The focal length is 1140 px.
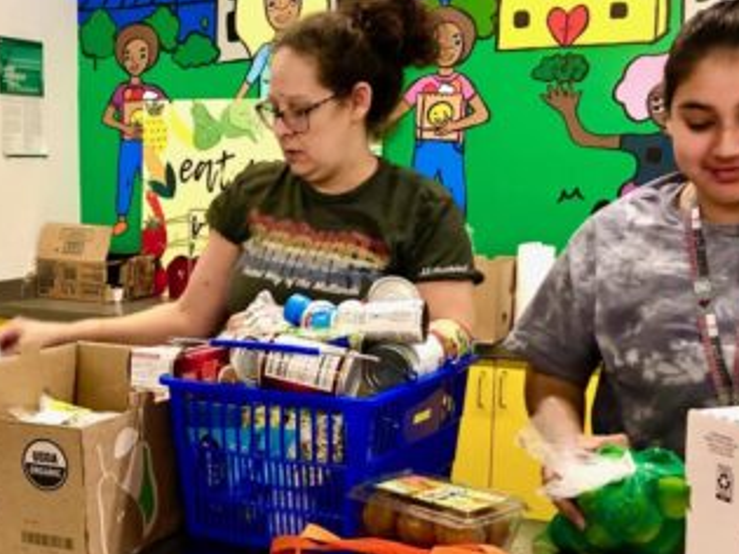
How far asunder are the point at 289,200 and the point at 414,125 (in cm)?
196

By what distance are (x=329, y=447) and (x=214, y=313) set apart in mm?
839

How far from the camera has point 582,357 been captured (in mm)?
1748

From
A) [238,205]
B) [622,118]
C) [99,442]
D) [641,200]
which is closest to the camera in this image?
[99,442]

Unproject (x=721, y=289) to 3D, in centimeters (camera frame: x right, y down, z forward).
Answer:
(48, 2, 162)

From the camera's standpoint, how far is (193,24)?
421 centimetres

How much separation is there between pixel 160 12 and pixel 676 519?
3.35 metres

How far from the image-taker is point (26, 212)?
416 cm

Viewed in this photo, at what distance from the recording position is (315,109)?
1.92m

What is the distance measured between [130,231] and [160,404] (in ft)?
9.77

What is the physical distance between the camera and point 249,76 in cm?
413

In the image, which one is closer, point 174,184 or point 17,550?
point 17,550

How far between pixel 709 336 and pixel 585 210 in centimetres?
212

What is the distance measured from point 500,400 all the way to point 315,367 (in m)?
2.00

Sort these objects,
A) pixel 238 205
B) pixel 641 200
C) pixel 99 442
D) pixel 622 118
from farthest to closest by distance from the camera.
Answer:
pixel 622 118
pixel 238 205
pixel 641 200
pixel 99 442

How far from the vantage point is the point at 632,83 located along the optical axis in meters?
3.62

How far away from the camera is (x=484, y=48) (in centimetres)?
380

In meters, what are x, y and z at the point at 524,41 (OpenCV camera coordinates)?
(0.49, -0.76, 3.75)

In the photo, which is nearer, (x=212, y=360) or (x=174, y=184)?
(x=212, y=360)

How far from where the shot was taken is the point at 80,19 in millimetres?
4381

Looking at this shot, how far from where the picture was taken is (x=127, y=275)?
4008 millimetres

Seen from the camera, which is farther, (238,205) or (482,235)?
(482,235)

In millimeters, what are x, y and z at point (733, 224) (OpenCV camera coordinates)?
(504, -72, 1641)
